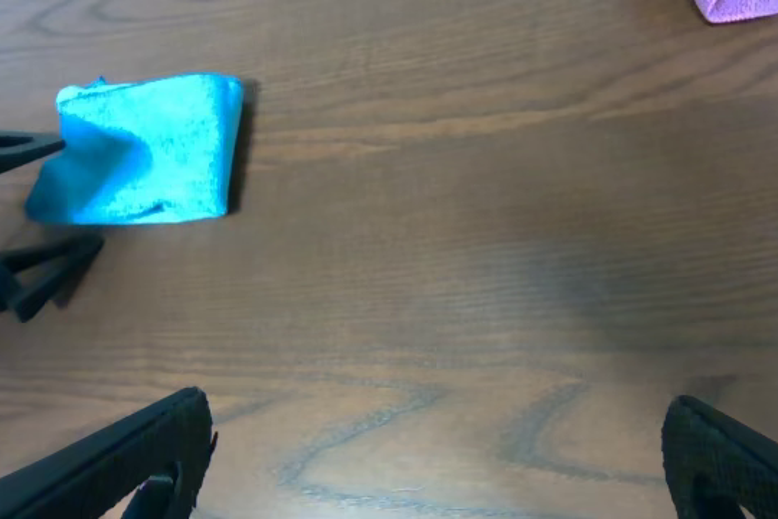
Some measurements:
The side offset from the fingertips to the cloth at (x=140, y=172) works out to 23 cm to the left.
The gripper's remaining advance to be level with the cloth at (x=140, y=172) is 28 cm.
